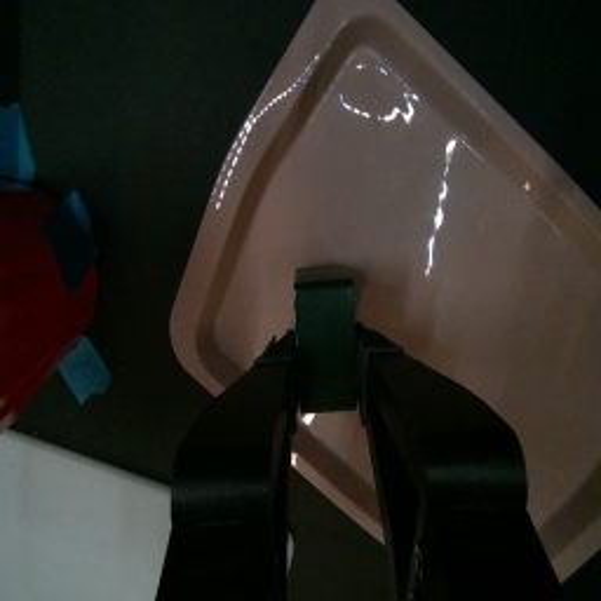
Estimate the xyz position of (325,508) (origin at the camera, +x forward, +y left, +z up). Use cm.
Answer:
(19.9, -1.2, -8.4)

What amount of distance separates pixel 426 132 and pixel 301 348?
0.281 feet

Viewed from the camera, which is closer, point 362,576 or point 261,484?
point 261,484

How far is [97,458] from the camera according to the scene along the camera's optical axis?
0.680 ft

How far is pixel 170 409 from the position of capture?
0.642 ft

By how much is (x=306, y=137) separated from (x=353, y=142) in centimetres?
2.0

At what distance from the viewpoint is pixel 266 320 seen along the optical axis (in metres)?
0.175

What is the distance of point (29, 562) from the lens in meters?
0.235

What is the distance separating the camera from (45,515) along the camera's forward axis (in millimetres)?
226

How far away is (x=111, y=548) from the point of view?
22.6 cm

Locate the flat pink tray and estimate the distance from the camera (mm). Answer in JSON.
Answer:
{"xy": [447, 214], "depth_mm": 156}

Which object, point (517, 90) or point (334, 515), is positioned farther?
point (334, 515)

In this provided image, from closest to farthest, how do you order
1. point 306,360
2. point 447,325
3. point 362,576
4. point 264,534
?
point 264,534 < point 306,360 < point 447,325 < point 362,576

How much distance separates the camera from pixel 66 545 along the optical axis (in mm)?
229

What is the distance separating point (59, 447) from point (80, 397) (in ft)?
0.110

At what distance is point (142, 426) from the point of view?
0.199 m

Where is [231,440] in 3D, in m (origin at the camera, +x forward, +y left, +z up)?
(0.076, 0.015, -0.022)

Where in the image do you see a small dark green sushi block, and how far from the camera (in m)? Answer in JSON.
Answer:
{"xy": [325, 308], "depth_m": 0.120}

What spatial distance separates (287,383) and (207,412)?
0.025 m
